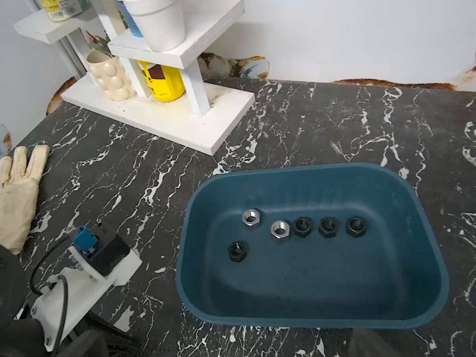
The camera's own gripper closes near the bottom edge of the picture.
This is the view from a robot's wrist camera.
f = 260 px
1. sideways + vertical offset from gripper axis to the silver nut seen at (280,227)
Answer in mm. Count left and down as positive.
(-64, 99)
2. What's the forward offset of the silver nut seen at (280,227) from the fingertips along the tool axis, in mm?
223
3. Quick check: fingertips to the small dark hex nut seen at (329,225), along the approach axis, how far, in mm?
216
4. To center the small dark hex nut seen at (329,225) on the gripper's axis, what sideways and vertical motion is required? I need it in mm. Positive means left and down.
(-124, 92)
